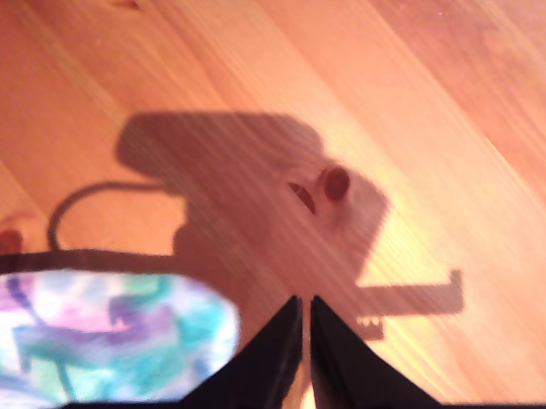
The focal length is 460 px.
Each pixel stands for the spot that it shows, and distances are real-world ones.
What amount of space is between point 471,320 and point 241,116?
147 millimetres

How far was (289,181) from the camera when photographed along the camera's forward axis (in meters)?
0.220

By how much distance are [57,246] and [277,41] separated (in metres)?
0.142

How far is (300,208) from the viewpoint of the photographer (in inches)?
8.60

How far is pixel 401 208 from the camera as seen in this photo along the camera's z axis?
22.1 centimetres

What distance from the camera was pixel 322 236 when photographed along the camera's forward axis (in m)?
0.217

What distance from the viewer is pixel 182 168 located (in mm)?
219

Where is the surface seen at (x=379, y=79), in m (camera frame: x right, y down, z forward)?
(0.054, -0.064, 0.233)

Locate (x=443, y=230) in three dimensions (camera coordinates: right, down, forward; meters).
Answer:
(0.083, 0.013, 0.220)

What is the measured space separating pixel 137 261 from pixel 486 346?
0.547 ft

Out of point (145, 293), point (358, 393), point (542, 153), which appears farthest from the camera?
point (542, 153)

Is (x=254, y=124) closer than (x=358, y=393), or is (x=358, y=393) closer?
(x=358, y=393)

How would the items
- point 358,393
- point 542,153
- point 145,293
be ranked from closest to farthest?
point 358,393
point 145,293
point 542,153

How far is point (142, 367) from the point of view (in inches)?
8.00

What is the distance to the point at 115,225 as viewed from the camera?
8.39 inches

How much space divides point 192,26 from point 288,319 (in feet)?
0.562

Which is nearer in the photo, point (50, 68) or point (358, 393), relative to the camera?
point (358, 393)

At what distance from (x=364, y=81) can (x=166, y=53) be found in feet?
0.322

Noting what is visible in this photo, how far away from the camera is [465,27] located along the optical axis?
242 millimetres

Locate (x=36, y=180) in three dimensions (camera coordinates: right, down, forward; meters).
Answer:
(-0.106, -0.011, 0.215)

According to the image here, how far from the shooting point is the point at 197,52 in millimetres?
229

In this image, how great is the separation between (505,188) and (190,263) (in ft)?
0.521

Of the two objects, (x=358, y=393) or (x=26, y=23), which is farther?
(x=26, y=23)
